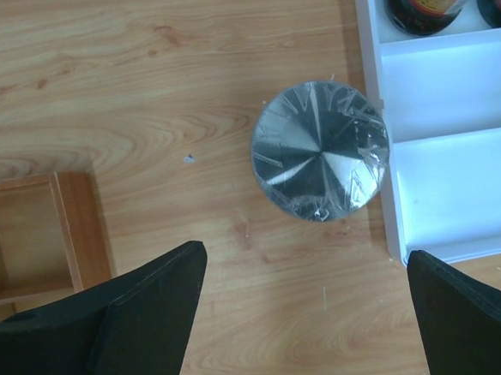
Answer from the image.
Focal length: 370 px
Prompt: Give the along-axis distance from the fingertip plane to the wooden organizer at <21, 247>. Tell me briefly.
Response: 9.1 cm along the approach axis.

Prompt: How much lateral travel brings the tool tip in line with the wooden organizer at <21, 247>? Tell me briefly.
Response: Roughly 24.8 cm left.

